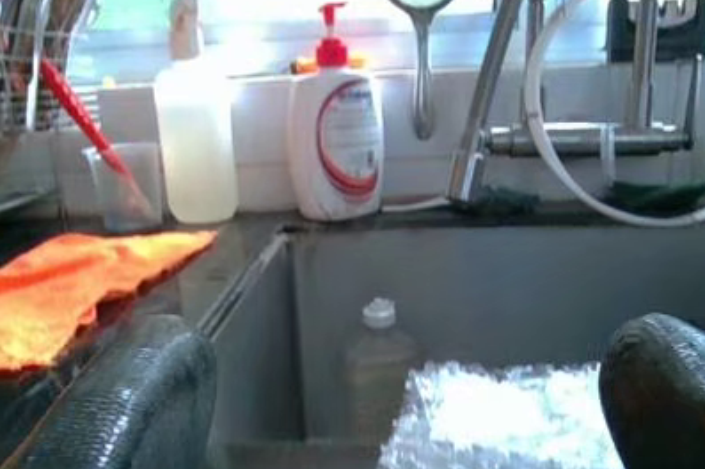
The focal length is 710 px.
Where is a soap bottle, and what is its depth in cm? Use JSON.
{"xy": [336, 109], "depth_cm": 62.3}
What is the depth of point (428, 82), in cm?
66.6
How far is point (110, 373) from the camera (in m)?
0.078
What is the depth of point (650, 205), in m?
0.628
